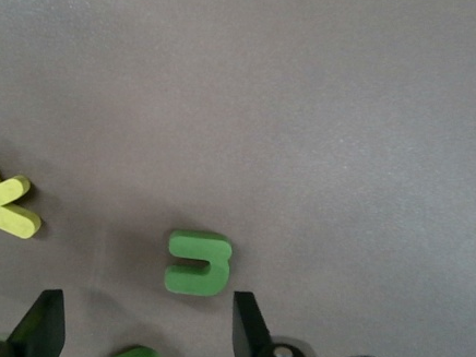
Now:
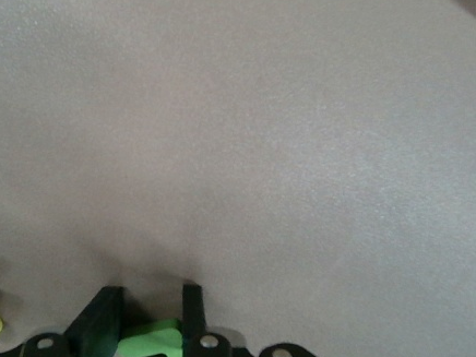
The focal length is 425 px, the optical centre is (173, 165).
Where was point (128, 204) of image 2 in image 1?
[165, 118]
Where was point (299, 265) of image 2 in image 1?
[324, 192]
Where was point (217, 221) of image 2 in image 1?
[249, 141]
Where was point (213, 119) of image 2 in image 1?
[253, 42]
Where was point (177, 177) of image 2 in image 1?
[214, 96]
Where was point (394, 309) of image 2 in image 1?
[413, 244]
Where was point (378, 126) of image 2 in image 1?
[414, 61]
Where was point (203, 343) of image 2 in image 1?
on the gripper
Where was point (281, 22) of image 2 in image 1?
out of view
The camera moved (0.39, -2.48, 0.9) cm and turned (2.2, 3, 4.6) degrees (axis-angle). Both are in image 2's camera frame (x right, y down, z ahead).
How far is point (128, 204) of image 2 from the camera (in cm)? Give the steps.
In image 1: (165, 118)
Lens distortion: small
With the camera's turn undone = (165, 118) rotated by (-2.2, -3, -4.6) degrees = (140, 136)
Disparity in y = 136 − 204 = -68 px
Pixels from centre = 136 − 165 = -29 px
Depth = (focal length × move down − pixels from centre × move ahead) ÷ disparity = (425 × (-2.48) − (-29) × 0.9) ÷ (-68) = (-1054 − (-26.1)) ÷ (-68) = -1027.9 ÷ (-68) = 15.1 cm
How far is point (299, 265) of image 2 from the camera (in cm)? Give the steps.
In image 1: (324, 192)
Lens distortion: small
With the camera's turn undone = (324, 192) rotated by (-2.2, -3, -4.6) degrees = (302, 197)
Disparity in y = 197 − 265 = -68 px
Pixels from centre = 197 − 165 = 32 px
Depth = (focal length × move down − pixels from centre × move ahead) ÷ disparity = (425 × (-2.48) − 32 × 0.9) ÷ (-68) = (-1054 − 28.8) ÷ (-68) = -1082.8 ÷ (-68) = 15.9 cm
